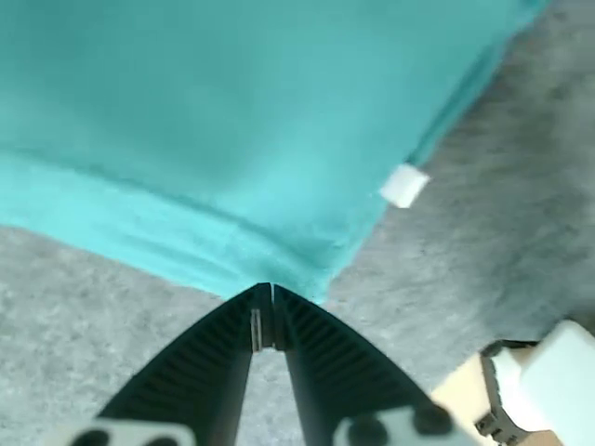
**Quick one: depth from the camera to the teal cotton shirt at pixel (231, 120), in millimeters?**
149 millimeters

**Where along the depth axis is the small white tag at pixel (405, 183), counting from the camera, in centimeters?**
16.5 centimeters

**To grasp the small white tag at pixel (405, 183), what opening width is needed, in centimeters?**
1.4 centimeters

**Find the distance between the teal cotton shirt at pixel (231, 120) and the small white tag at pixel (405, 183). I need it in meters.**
0.071 meters

